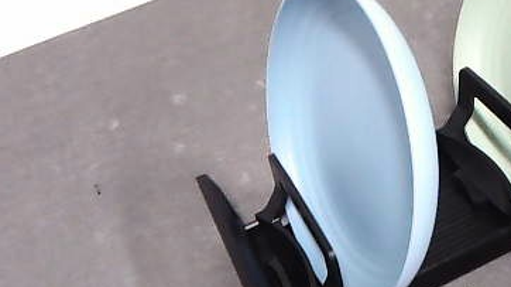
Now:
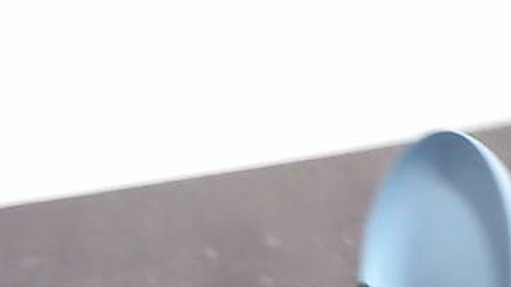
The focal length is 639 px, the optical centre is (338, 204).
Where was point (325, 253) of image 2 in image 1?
[237, 103]
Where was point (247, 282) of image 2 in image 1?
[158, 152]
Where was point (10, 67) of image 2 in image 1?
out of view
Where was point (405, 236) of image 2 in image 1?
[307, 90]
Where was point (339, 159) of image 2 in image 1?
out of view
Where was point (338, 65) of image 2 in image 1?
out of view
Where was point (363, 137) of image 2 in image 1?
out of view
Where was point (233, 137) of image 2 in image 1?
out of view
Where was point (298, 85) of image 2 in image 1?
out of view
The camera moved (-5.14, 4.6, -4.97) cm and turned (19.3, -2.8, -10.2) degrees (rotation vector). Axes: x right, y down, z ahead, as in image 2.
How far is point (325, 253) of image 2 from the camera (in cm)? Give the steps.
In image 1: (237, 103)
Lens distortion: small
Without the rotation = (237, 103) rotated by (-19.3, 2.8, 10.2) degrees = (269, 306)
Parallax in x = 269 - 325 = -56 px
Pixels from centre = 269 - 338 = -69 px
Depth = (focal length * move right - pixels from centre * move ahead) / parallax = (639 * (-5.14) - (-69) * (-4.97)) / (-56) = (-3284.46 - 342.93) / (-56) = -3627.39 / (-56) = 64.8 cm
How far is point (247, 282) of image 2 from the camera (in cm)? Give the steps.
In image 1: (158, 152)
Lens distortion: small
Without the rotation = (158, 152) rotated by (-19.3, 2.8, 10.2) degrees = (181, 340)
Parallax in x = 181 - 247 = -66 px
Pixels from centre = 181 - 338 = -157 px
Depth = (focal length * move right - pixels from centre * move ahead) / parallax = (639 * (-5.14) - (-157) * (-4.97)) / (-66) = (-3284.46 - 780.29) / (-66) = -4064.75 / (-66) = 61.6 cm
